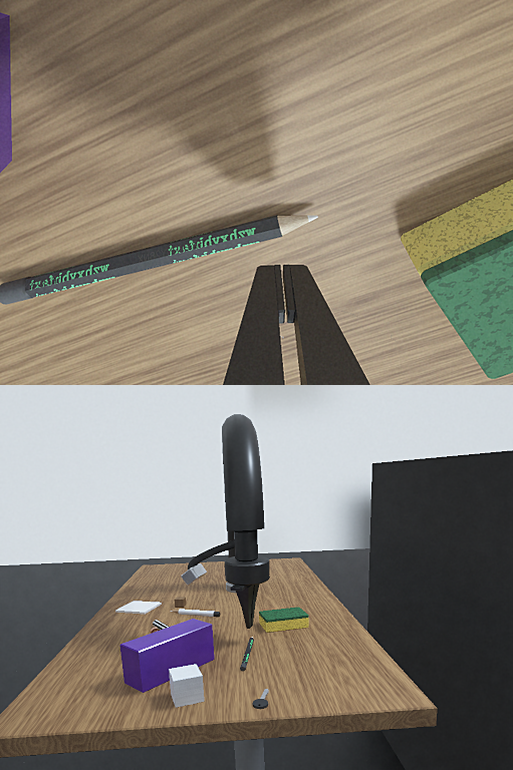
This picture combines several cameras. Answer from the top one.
[request] Along the viewing direction, how far away is the sponge located at (472, 273)?
Options: 14 cm | 21 cm | 32 cm
[reply] 14 cm
[request] Guess how far the pencil located at (151, 257) is from the lens.
Options: 15 cm | 99 cm | 53 cm | 28 cm
[reply] 15 cm
[request] Is the point at (269, 101) nearer to the camera than the point at (251, 212), or the other way round?
Options: the point at (269, 101) | the point at (251, 212)
[reply] the point at (269, 101)
[request] Tell me whether the point at (8, 46) is closer to the camera than the point at (126, 269).
Options: No | Yes
[reply] Yes
[request] Let me know the depth of the point at (16, 144).
Options: 13 cm | 7 cm
[reply] 13 cm
[request] Need the closer of the point at (133, 125) and the point at (129, 349) to the camera.
Options: the point at (133, 125) | the point at (129, 349)
[reply] the point at (133, 125)
[request] The sponge located at (472, 273) to the pencil located at (151, 257), how far?
Options: 7 cm | 12 cm
[reply] 12 cm
